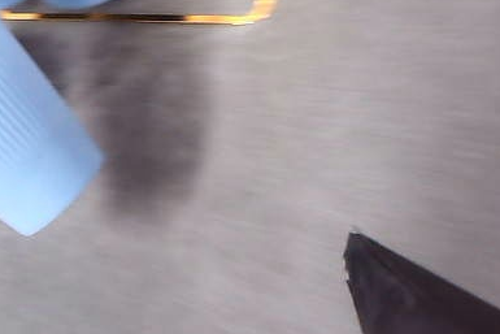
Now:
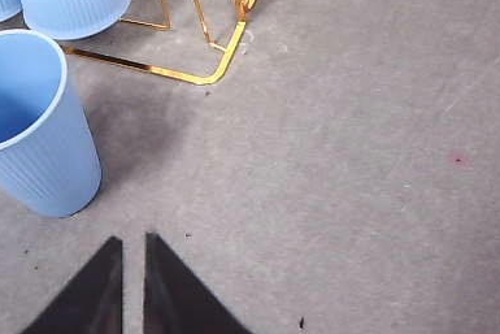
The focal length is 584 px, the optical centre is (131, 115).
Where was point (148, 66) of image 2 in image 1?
[184, 17]
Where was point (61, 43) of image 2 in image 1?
[84, 12]
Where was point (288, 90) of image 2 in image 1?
[349, 9]
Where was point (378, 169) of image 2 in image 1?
[473, 81]
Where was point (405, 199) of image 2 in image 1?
out of view
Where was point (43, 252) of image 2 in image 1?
[107, 239]
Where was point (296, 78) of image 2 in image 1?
out of view
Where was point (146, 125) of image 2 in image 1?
[192, 81]
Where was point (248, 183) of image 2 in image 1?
[319, 126]
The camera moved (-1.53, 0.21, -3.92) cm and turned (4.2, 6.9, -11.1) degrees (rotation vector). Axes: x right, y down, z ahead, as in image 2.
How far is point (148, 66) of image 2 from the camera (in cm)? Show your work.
In image 1: (184, 17)
Lens distortion: small
With the camera's turn undone = (184, 17) rotated by (-4.2, -6.9, 11.1) degrees = (127, 66)
Disparity in x = 127 - 148 = -21 px
Pixels from centre = 127 - 131 = -4 px
Depth = (focal length · move right - pixels from centre · move ahead) / disparity = (584 · (-1.53) - (-4) · (-3.92)) / (-21) = (-893.52 - 15.68) / (-21) = -909.2 / (-21) = 43.3 cm
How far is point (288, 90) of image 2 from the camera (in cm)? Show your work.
In image 1: (349, 9)
Lens distortion: small
With the camera's turn undone = (349, 9) rotated by (-4.2, -6.9, 11.1) degrees = (282, 91)
Disparity in x = 282 - 288 = -6 px, too small to triangulate
Estimated depth ≈ 39.5 cm
